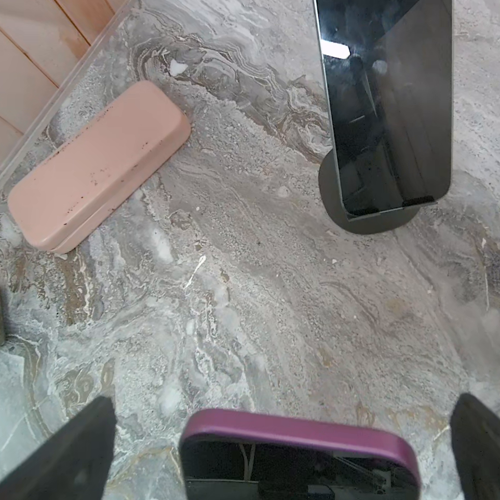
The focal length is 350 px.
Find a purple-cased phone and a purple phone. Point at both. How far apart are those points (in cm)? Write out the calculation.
Purple-cased phone: pixel (214, 422), depth ~ 10.3 cm
Purple phone: pixel (276, 474), depth ~ 10.2 cm
Difference across the image ~ 2.3 cm
Depth difference = 10.3 - 10.2 = 0.1 cm
Total distance = sqrt(difference across the image**2 + depth difference**2) = sqrt(2.3**2 + 0.1**2) = 2.3 cm
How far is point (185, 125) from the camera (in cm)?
31.7
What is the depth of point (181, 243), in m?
0.30
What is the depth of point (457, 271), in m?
0.26
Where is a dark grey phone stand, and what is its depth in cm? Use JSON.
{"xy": [328, 197], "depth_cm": 29.1}
